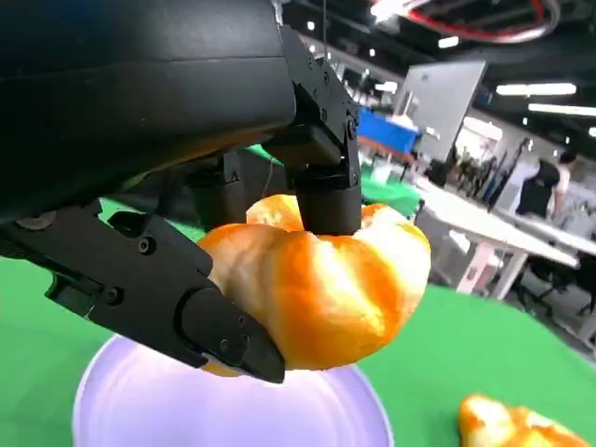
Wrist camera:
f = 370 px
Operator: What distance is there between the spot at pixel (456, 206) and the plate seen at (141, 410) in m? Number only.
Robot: 1.47
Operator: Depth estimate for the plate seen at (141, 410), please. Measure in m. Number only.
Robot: 0.22
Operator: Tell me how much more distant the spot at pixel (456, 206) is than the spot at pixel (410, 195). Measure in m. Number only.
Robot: 0.44
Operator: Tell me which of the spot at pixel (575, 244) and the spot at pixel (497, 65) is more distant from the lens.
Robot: spot at pixel (497, 65)
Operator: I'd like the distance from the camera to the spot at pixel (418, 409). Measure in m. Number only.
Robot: 0.32
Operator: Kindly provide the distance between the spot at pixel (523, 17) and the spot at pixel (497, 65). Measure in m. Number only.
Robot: 0.65
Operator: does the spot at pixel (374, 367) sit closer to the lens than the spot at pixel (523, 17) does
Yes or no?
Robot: yes
